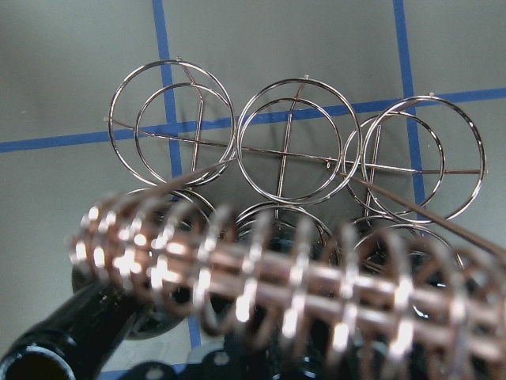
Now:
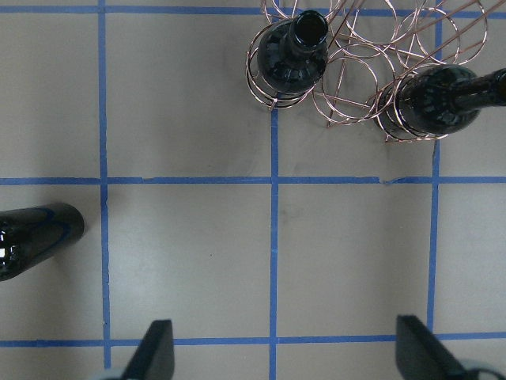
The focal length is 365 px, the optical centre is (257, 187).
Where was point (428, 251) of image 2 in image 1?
out of view
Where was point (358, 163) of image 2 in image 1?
hidden
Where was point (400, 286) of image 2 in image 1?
out of view
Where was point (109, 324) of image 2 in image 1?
out of view
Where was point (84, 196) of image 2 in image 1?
out of view
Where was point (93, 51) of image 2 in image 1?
out of view
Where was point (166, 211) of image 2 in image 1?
out of view
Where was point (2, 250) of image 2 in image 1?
out of view
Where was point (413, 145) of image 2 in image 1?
hidden
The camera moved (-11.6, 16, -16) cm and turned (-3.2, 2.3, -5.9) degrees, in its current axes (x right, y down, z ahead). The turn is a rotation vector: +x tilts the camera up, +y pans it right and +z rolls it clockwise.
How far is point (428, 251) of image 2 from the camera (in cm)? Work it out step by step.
Match in image 1: out of view, so can't triangulate
Depth ~ 54.5 cm
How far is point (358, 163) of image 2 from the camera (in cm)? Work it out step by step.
Match in image 1: hidden, so can't triangulate
Depth ~ 53.2 cm
